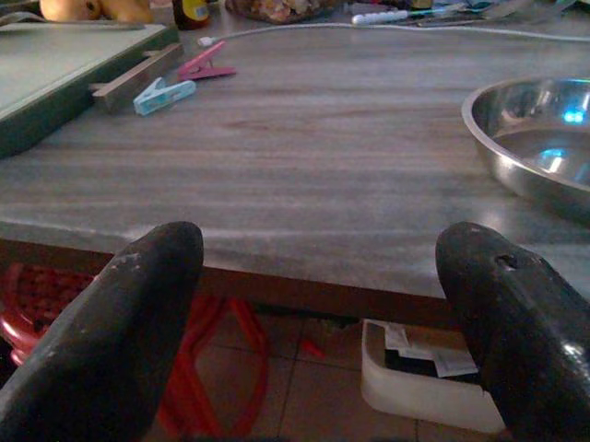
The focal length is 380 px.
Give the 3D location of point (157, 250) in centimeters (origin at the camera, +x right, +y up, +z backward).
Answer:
(-3.0, -0.7, -7.9)

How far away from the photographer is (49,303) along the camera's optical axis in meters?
0.478

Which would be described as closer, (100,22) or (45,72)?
(45,72)

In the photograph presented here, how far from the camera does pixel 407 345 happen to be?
65.0 cm

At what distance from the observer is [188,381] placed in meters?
0.519

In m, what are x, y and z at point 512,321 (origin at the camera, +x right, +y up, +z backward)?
(0.038, -0.018, -0.068)

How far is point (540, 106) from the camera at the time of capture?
229mm

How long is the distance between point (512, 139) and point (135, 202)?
21.6 cm

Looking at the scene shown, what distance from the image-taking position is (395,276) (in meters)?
0.162

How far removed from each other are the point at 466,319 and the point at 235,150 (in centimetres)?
18.4

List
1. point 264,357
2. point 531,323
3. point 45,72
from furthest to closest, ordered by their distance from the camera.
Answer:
point 264,357
point 45,72
point 531,323

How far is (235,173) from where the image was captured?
218 millimetres

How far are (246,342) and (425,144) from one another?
0.764 meters

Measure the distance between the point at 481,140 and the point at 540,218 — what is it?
1.83 inches

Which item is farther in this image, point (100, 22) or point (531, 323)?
point (100, 22)

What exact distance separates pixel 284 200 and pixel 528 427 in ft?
0.484

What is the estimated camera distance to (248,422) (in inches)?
28.46

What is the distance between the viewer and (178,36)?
1.416 feet

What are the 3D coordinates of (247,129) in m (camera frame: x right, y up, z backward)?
(-0.037, 0.062, -0.260)

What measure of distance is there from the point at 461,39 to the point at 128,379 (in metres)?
0.461

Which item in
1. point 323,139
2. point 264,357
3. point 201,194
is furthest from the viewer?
point 264,357

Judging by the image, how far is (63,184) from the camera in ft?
0.709

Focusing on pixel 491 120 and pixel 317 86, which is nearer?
pixel 491 120
